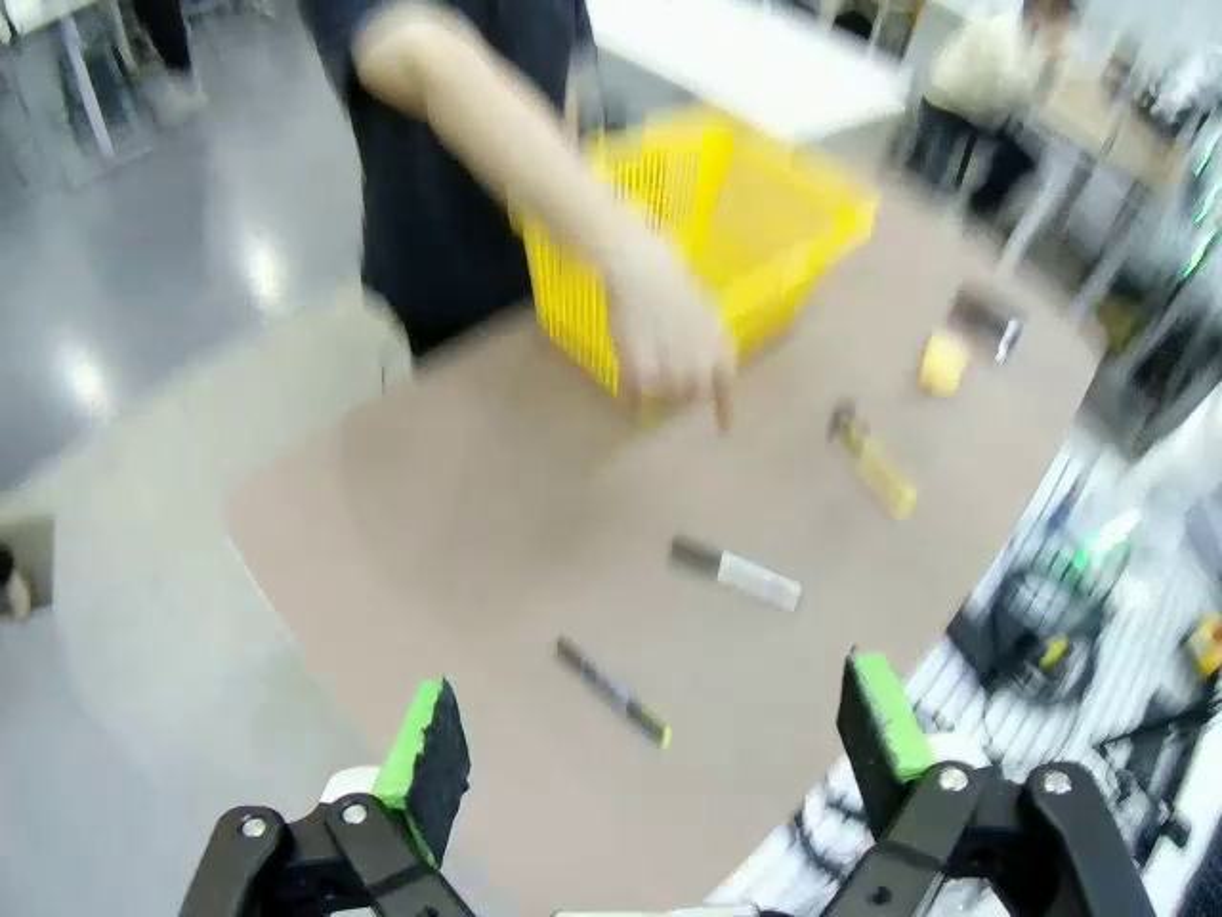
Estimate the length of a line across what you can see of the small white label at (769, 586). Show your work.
Physical span ≈ 8.6 cm
Edge pixels: (721, 564), (799, 600)
Apparent span = √((799 - 721)² + (600 - 564)²) = 86 px
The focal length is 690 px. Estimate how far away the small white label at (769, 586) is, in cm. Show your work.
Distance from the camera = focal length · physical span / apparent span = 690 · 8.6 / 86 = 69.0 cm
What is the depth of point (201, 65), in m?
2.735
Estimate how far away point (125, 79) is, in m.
2.467
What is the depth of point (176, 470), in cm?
157.9
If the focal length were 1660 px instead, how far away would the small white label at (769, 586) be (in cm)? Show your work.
Distance from the camera = focal length · physical span / apparent span = 1660 · 8.6 / 86 = 166.0 cm
